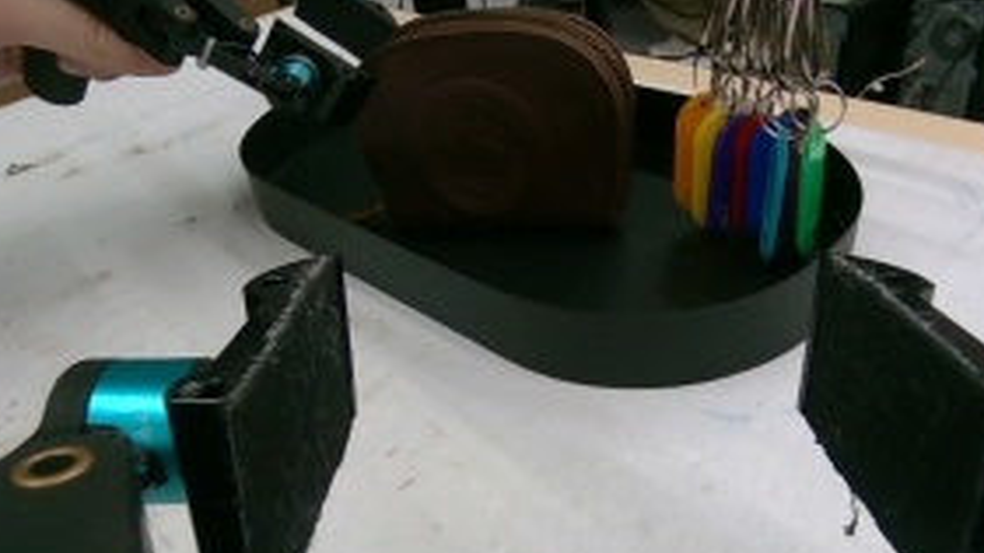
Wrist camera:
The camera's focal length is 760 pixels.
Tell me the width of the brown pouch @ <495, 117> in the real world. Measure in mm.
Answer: Roughly 106 millimetres
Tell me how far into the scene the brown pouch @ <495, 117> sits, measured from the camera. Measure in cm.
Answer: Roughly 28.5 centimetres
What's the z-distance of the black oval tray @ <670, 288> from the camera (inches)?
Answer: Roughly 10.9 inches
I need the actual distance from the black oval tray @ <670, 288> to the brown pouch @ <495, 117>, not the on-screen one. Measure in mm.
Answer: Roughly 92 millimetres
